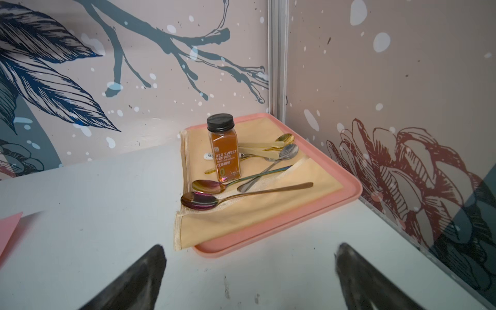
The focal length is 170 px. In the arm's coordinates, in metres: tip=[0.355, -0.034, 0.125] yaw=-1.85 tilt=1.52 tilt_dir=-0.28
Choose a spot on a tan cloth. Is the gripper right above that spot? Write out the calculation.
Tan cloth: pixel (241, 219)
Spot straight below the gripper: below the image
Error right in the image ≈ -0.015 m
Error up in the image ≈ 0.110 m
Image right, in the arm's axes = (cos(yaw), sin(yaw)) = (cos(-1.85), sin(-1.85)) = (-0.276, -0.961)
Image up, in the arm's axes = (-sin(yaw), cos(yaw)) = (0.961, -0.276)
Move = error right × image right + error up × image up = -0.015 × (-0.276, -0.961) + 0.110 × (0.961, -0.276) = (0.110, -0.016) m
Goal = tip + move = (0.355, -0.034) + (0.110, -0.016) = (0.465, -0.050) m
Length of the move = √(0.110² + (-0.016)²) = 0.111 m
Lined up (within 0.02 m)? 0.111 ≥ 0.02, so no
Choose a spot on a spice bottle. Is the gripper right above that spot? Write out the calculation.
Spice bottle: pixel (224, 150)
Spot straight below the gripper: below the image
Error right in the image ≈ -0.044 m
Error up in the image ≈ 0.189 m
Image right, in the arm's axes = (cos(yaw), sin(yaw)) = (cos(-1.85), sin(-1.85)) = (-0.276, -0.961)
Image up, in the arm's axes = (-sin(yaw), cos(yaw)) = (0.961, -0.276)
Move = error right × image right + error up × image up = -0.044 × (-0.276, -0.961) + 0.189 × (0.961, -0.276) = (0.194, -0.010) m
Goal = tip + move = (0.355, -0.034) + (0.194, -0.010) = (0.549, -0.044) m
Length of the move = √(0.194² + (-0.010)²) = 0.194 m
Lined up (within 0.02 m)? 0.194 ≥ 0.02, so no
